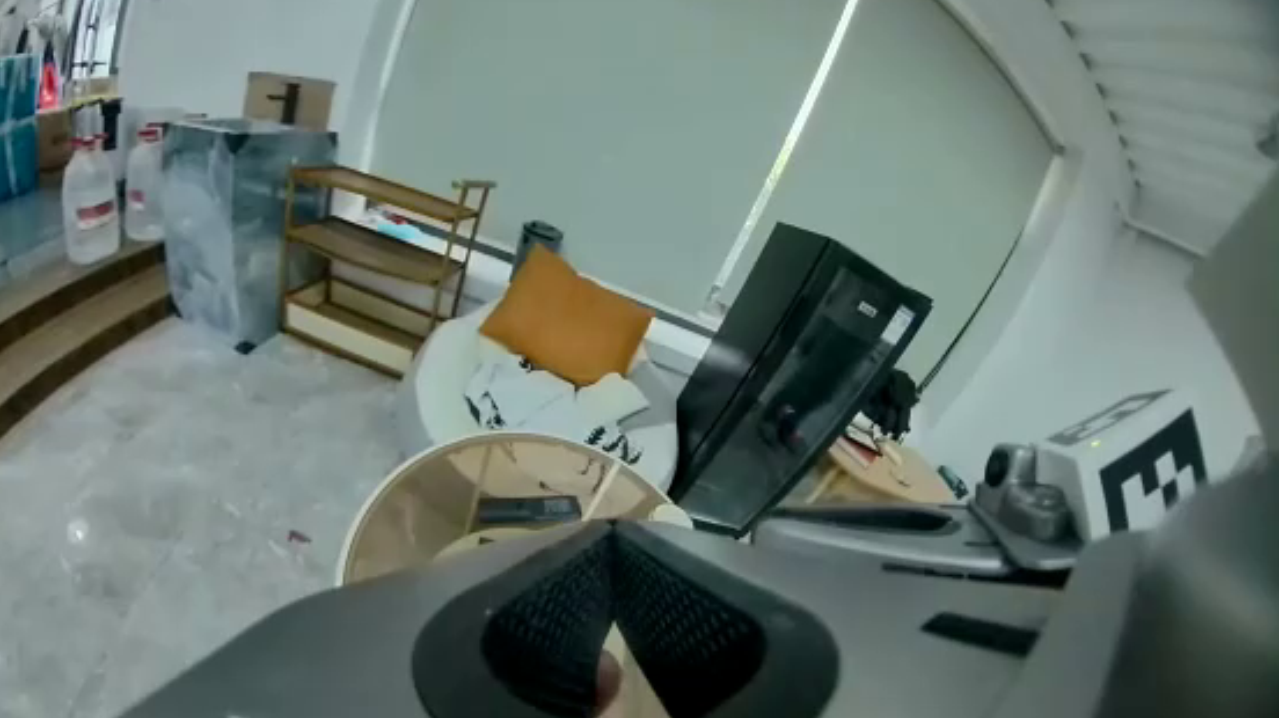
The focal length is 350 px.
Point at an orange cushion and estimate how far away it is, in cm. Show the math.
Pixel: (571, 327)
Edges: (508, 287), (629, 360)
Span in the image = √((629 - 508)² + (360 - 287)²) = 141 px
True span ≈ 50.5 cm
Distance = focal length · true span / span in the image = 350 · 50.5 / 141 = 125.4 cm
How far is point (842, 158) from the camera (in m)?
1.262
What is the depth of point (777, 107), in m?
1.189
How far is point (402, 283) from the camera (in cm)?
137.6
